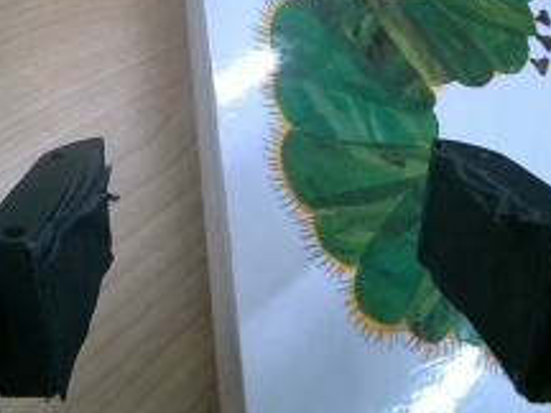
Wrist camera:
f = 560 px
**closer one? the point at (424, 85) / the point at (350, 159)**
The point at (350, 159).

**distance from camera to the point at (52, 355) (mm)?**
69 mm.

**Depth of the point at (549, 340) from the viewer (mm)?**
73 mm.

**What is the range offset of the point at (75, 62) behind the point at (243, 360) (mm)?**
66 mm.

